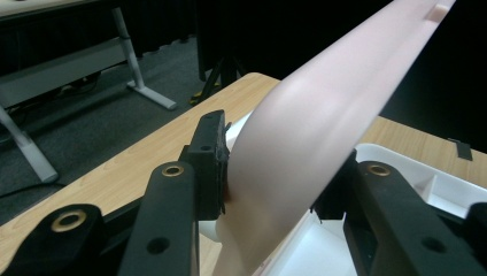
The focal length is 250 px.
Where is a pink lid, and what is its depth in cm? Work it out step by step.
Location: (322, 115)
Endpoints: (272, 91), (351, 150)
Apparent size = sqrt((351 - 272)^2 + (150 - 91)^2) = 99 px
Actual size: about 3.0 cm
Distance = focal length * actual size / apparent size = 250 * 3.0 / 99 = 7.6 cm
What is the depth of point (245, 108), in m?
0.543
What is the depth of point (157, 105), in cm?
167.1
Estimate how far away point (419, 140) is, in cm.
46.4
